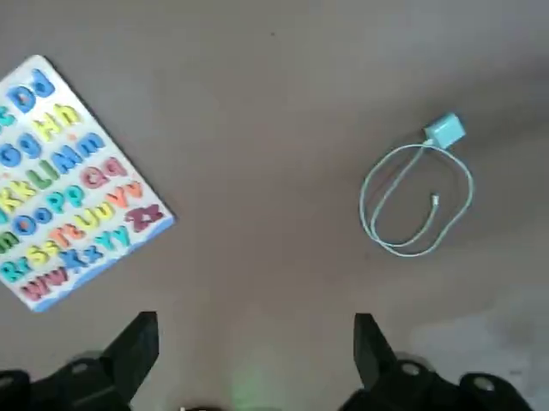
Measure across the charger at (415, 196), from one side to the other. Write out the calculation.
Physical size ≈ 19.7 cm
Opposite edges: (372, 239), (455, 157)
Size in pixels = √((455 − 372)² + (239 − 157)²) = 117 px
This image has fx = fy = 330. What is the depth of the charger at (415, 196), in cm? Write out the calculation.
Depth = focal length × physical size / size in pixels = 330 × 19.7 / 117 = 55.6 cm
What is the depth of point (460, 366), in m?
0.690
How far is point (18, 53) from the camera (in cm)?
45.7
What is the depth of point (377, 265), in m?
0.604
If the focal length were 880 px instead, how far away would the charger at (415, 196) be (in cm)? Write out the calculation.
Depth = focal length × physical size / size in pixels = 880 × 19.7 / 117 = 148.2 cm
